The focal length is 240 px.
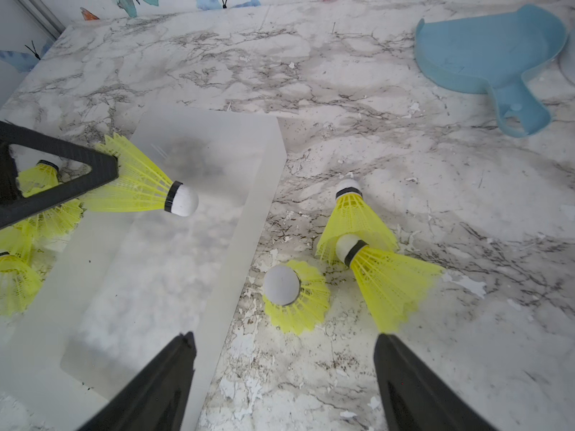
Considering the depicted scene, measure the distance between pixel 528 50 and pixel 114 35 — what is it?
26.59 inches

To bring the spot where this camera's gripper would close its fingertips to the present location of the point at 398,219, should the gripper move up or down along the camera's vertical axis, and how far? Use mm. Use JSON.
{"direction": "up", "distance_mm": 46}

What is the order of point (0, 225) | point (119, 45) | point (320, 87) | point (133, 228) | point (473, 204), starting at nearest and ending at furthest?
point (0, 225) < point (473, 204) < point (133, 228) < point (320, 87) < point (119, 45)

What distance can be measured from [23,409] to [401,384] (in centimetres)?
36.4

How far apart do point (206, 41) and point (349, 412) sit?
0.510 meters

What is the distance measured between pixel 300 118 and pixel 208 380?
0.281 meters

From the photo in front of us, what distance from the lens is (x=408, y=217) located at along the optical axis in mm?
238

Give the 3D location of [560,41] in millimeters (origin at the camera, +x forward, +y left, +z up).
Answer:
(265, -287, 171)

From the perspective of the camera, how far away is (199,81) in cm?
37.1

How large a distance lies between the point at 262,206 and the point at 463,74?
0.253 m

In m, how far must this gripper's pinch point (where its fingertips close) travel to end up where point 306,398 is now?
0.136

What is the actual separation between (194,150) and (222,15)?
27.9cm

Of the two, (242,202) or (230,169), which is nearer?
(242,202)

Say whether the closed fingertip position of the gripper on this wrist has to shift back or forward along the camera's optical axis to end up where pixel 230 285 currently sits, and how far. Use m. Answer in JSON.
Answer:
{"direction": "forward", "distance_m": 0.115}

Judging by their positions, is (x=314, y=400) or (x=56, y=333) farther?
(x=56, y=333)

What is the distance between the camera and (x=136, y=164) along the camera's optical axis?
0.558 ft

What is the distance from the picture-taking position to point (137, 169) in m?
0.170

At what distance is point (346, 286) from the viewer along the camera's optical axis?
224 mm

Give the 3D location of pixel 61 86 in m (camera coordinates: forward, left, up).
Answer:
(0.436, 0.427, 0.227)

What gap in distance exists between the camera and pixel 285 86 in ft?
1.096

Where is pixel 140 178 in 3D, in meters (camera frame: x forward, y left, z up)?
(0.172, 0.108, 0.026)

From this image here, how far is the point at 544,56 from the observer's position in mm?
268

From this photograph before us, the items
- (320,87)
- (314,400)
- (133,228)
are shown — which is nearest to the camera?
(314,400)

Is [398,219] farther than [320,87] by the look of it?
No

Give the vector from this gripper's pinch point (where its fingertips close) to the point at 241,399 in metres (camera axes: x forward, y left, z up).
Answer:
(0.108, 0.036, -0.095)

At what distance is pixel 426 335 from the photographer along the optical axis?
200 millimetres

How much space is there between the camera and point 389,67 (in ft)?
1.031
